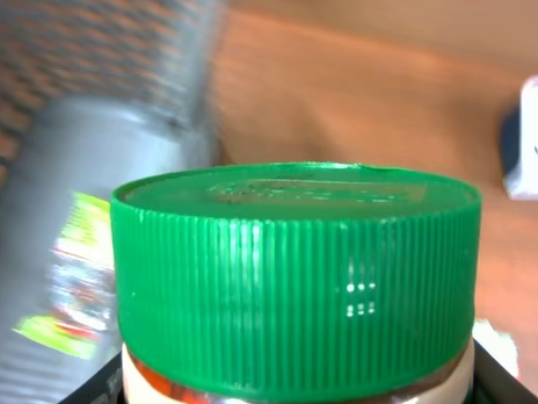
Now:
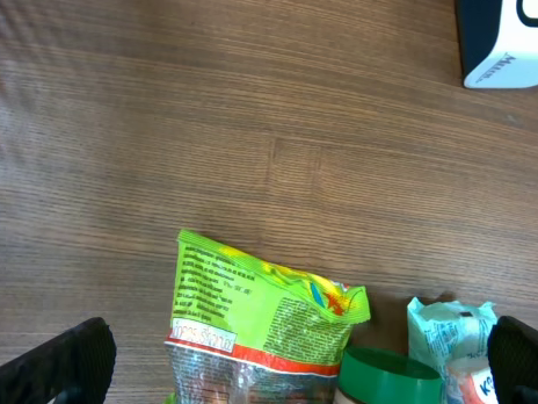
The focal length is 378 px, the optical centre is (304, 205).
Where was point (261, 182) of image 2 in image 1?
hidden
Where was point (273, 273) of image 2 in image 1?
hidden
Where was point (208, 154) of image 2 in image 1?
hidden
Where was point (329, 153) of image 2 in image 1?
hidden
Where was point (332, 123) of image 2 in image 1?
hidden
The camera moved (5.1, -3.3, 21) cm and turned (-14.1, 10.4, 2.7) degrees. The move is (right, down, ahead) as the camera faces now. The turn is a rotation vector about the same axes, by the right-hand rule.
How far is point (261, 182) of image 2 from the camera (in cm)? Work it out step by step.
Same point in image 1: hidden, so can't triangulate
Depth by eye ~ 28.1 cm
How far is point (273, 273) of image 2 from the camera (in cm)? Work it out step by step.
Same point in image 1: hidden, so can't triangulate
Depth by eye ~ 24.9 cm
